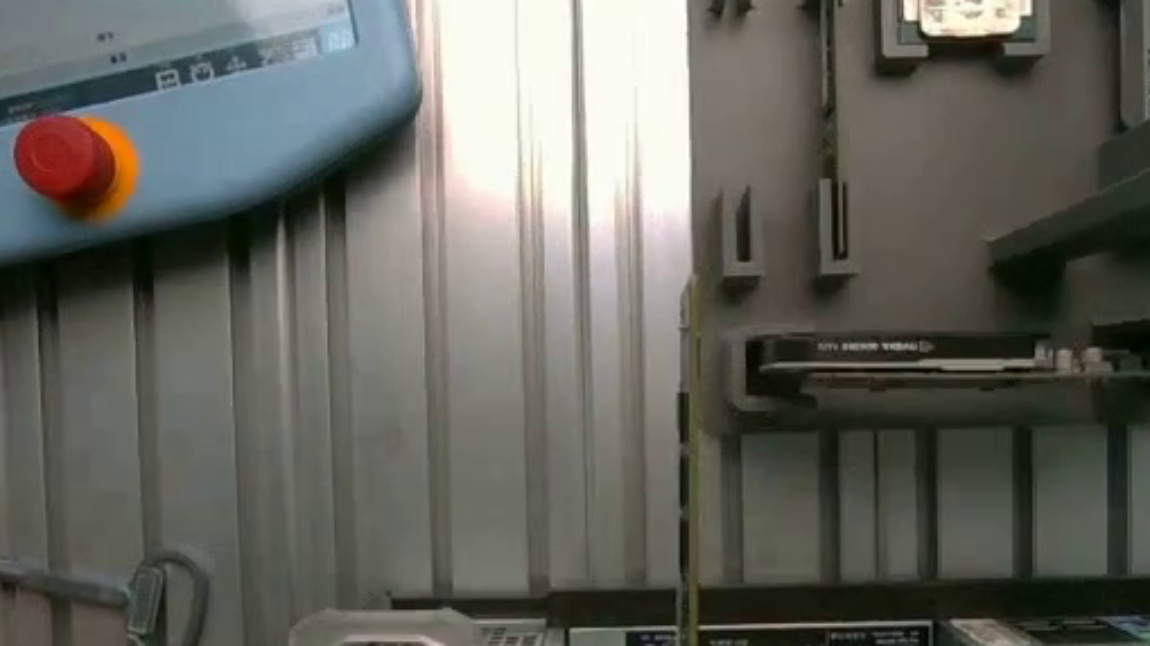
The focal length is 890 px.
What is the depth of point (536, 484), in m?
0.36
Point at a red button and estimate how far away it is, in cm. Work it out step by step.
Pixel: (62, 156)
Opposite edges: (47, 197), (85, 122)
Apparent size = √((85 - 47)² + (197 - 122)²) = 84 px
True size ≈ 2.9 cm
Distance = focal length · true size / apparent size = 890 · 2.9 / 84 = 30.7 cm
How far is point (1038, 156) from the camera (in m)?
0.35
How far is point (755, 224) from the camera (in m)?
0.33
